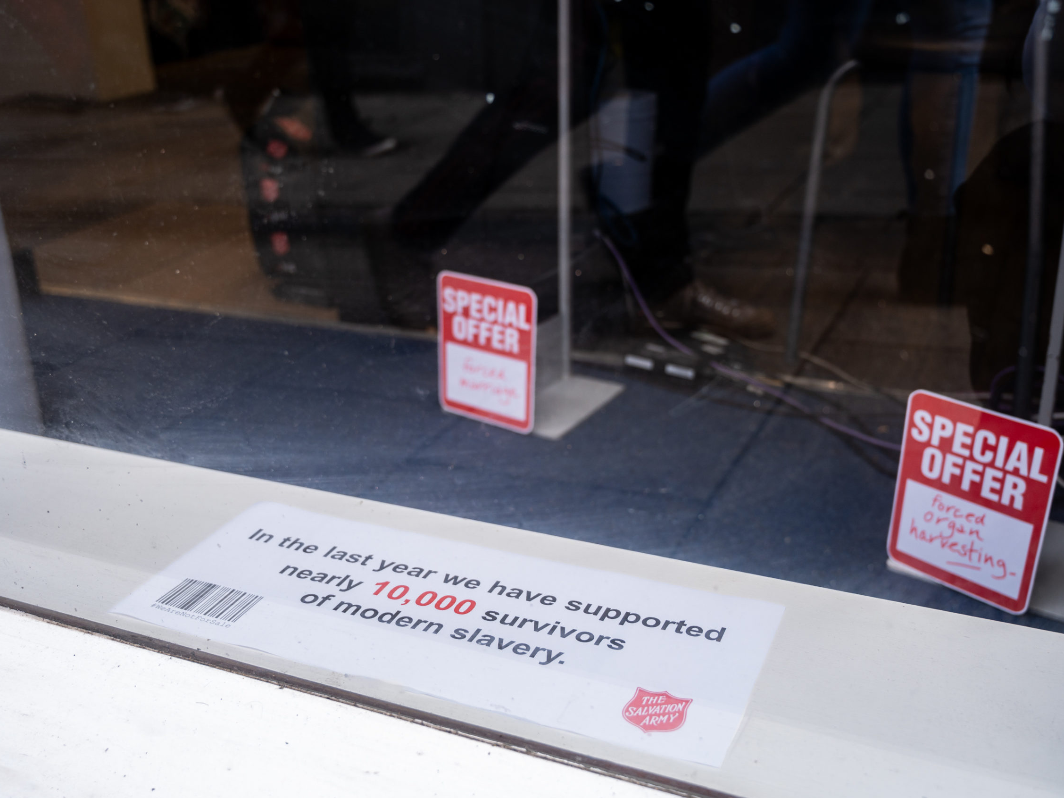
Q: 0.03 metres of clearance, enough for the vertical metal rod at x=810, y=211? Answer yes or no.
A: yes
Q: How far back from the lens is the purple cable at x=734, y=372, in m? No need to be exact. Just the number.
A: 1.4
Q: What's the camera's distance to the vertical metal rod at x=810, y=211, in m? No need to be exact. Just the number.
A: 1.5
